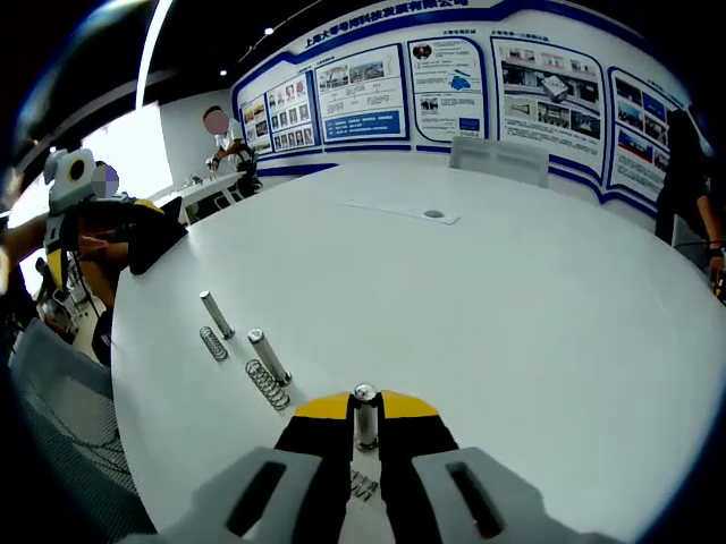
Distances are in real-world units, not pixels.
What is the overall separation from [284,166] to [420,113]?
91.37 inches

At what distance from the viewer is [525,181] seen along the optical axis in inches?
28.63

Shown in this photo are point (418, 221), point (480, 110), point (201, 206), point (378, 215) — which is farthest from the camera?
point (201, 206)

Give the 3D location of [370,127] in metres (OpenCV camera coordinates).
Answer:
(0.034, -1.584, 2.114)

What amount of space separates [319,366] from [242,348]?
88mm

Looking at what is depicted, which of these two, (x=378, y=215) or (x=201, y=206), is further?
(x=201, y=206)

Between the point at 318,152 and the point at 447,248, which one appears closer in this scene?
the point at 447,248

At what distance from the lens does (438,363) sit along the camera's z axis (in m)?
0.183

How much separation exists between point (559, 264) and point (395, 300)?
266 mm

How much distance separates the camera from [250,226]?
19.73 inches

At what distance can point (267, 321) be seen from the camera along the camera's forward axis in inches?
9.51

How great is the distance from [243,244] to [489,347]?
0.439 meters

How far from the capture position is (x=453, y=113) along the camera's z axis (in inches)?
62.23

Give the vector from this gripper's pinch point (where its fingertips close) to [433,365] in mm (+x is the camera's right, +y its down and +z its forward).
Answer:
(50, 7, 56)

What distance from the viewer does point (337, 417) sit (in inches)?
3.01

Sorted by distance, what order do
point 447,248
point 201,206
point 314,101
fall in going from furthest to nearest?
point 314,101
point 201,206
point 447,248

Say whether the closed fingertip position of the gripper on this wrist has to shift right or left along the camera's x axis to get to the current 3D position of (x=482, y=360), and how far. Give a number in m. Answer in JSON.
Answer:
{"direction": "right", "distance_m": 0.093}

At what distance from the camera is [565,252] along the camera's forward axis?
0.994ft

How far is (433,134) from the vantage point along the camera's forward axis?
179.9cm

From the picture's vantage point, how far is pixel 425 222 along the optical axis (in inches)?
16.32

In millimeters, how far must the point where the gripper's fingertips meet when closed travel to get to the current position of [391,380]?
54

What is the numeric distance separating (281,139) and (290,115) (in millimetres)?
468

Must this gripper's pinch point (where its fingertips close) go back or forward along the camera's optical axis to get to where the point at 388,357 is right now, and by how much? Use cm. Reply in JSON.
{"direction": "forward", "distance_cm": 6.8}

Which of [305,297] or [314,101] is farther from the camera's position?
[314,101]

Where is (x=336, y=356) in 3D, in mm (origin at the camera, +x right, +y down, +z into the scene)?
(-27, 65, 199)

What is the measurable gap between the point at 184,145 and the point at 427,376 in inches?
190.68

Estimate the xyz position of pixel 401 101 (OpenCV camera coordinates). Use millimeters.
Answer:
(315, -1670, 1758)
